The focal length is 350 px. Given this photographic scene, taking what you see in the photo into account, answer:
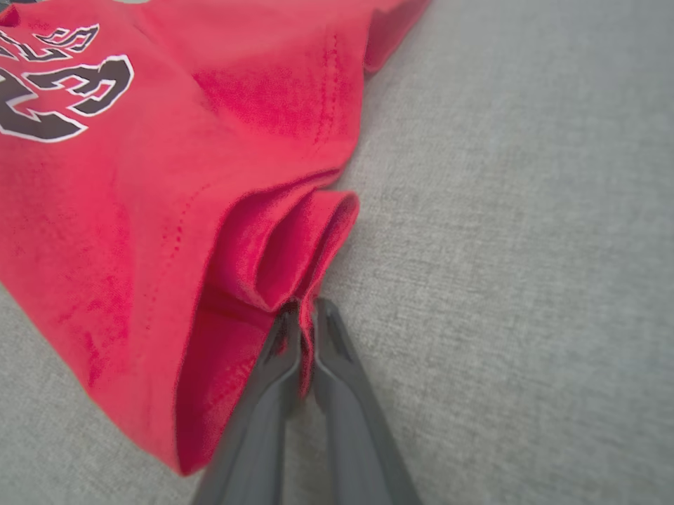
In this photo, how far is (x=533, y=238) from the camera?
107 millimetres

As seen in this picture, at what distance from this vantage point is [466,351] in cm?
9.4

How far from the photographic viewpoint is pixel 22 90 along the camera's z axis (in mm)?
153

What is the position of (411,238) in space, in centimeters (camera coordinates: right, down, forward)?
(2.4, -0.5, 11.5)

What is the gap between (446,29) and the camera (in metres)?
0.17

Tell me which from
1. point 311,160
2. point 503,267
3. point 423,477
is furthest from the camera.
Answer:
point 311,160

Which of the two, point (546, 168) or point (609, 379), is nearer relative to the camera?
point (609, 379)

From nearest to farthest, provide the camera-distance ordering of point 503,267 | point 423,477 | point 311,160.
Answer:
point 423,477 → point 503,267 → point 311,160

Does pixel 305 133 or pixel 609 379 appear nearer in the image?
pixel 609 379

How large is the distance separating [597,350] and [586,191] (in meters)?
0.05

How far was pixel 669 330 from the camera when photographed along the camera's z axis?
0.09 m

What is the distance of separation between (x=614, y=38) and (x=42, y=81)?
259mm

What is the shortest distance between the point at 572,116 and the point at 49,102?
0.22 metres

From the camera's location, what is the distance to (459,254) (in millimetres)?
109

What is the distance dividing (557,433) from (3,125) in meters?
0.22

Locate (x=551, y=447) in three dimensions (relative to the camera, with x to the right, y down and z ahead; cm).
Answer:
(4.7, 4.3, 8.1)

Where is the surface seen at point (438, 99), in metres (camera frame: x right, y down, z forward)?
(0.041, -0.062, 0.145)

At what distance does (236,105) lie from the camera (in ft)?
0.47

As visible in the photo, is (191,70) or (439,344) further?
(191,70)

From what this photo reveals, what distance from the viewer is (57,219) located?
0.12m

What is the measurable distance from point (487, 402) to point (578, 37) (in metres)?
0.14

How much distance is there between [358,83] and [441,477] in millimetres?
129

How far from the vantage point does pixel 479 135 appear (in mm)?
132
